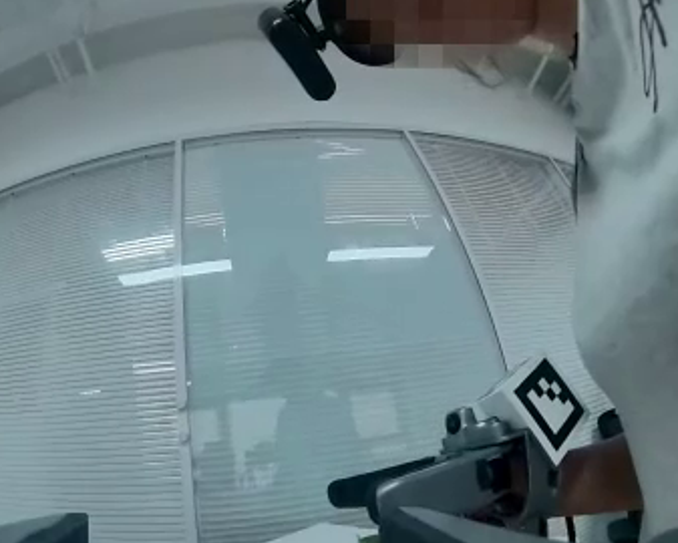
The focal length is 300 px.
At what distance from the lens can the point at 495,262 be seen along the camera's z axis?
132.7 centimetres

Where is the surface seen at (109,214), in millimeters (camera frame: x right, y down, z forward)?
(-909, -299, 1057)

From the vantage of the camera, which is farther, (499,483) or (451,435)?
(451,435)

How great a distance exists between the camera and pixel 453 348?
1051 millimetres

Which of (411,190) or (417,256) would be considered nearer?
(417,256)

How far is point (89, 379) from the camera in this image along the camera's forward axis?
0.695 meters

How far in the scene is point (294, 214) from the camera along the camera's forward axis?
120.2cm

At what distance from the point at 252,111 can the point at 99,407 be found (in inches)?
60.43

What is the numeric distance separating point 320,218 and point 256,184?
307mm

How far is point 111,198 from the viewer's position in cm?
110.5

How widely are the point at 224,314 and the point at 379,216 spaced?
2.394ft

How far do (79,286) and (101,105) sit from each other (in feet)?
4.309

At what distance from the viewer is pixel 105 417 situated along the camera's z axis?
0.647 meters

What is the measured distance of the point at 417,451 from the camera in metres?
0.834

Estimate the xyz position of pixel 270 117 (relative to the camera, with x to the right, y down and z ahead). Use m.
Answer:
(-0.302, -0.788, 1.522)

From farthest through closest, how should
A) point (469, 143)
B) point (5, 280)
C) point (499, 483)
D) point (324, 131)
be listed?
point (469, 143) → point (324, 131) → point (5, 280) → point (499, 483)

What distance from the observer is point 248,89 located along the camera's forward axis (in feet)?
5.415

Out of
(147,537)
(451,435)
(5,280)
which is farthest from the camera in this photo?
(5,280)

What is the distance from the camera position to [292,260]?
1.084 m

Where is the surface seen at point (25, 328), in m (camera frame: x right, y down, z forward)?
(-1.119, 0.127, 0.719)

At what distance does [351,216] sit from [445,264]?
0.407m

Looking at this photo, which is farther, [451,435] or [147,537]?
[147,537]

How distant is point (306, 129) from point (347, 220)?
58.9cm
